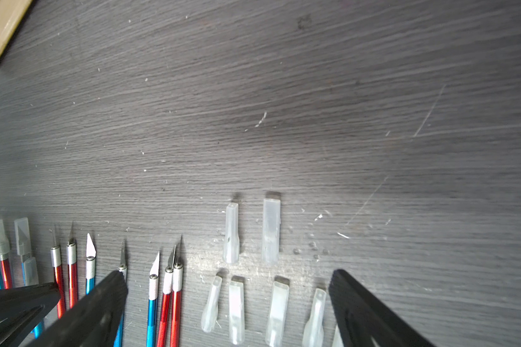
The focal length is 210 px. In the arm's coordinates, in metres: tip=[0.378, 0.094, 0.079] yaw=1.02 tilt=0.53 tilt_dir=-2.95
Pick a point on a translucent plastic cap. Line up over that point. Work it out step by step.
Translucent plastic cap: at (231, 239)
Spot straight below the gripper: (265, 228)
Error right in the picture: about -0.026 m
Error up in the picture: about -0.011 m
Picture right, in the arm's axes = (cos(yaw), sin(yaw)) = (cos(1.02), sin(1.02)) = (0.523, 0.852)
Picture up, in the arm's axes = (-sin(yaw), cos(yaw)) = (-0.852, 0.523)
Move = error right * picture right + error up * picture up = -0.026 * (0.523, 0.852) + (-0.011) * (-0.852, 0.523) = (-0.004, -0.028) m
Goal = tip + move = (0.378, 0.094) + (-0.004, -0.028) = (0.374, 0.066) m
Length of the move = sqrt((-0.004)^2 + (-0.028)^2) = 0.028 m
Lined up already (within 0.02 m)? 0.028 >= 0.02, so no
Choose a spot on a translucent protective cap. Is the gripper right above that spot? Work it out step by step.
Translucent protective cap: at (209, 313)
Spot straight below the gripper: (265, 228)
Error right in the picture: about -0.046 m
Error up in the picture: about -0.075 m
Picture right, in the arm's axes = (cos(yaw), sin(yaw)) = (cos(1.02), sin(1.02)) = (0.523, 0.852)
Picture up, in the arm's axes = (-sin(yaw), cos(yaw)) = (-0.852, 0.523)
Move = error right * picture right + error up * picture up = -0.046 * (0.523, 0.852) + (-0.075) * (-0.852, 0.523) = (0.040, -0.078) m
Goal = tip + move = (0.378, 0.094) + (0.040, -0.078) = (0.418, 0.016) m
Length of the move = sqrt(0.040^2 + (-0.078)^2) = 0.088 m
Lined up (within 0.02 m)? 0.088 >= 0.02, so no
